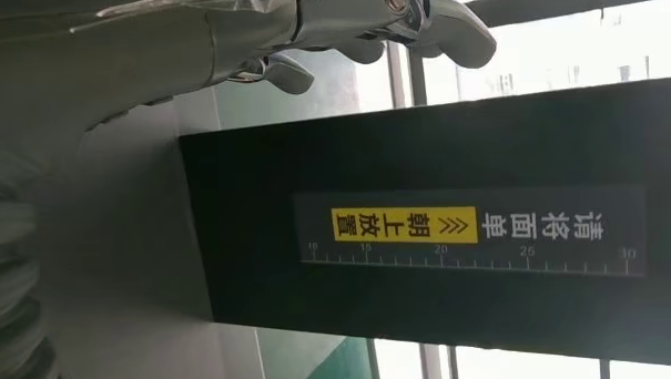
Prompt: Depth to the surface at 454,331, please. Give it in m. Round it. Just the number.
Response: 0.26

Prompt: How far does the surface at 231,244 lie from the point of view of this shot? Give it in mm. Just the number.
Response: 323

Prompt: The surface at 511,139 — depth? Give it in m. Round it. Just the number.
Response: 0.23

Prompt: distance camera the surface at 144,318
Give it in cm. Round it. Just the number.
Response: 30

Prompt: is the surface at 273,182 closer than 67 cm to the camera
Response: yes

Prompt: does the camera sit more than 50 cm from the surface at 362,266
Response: no

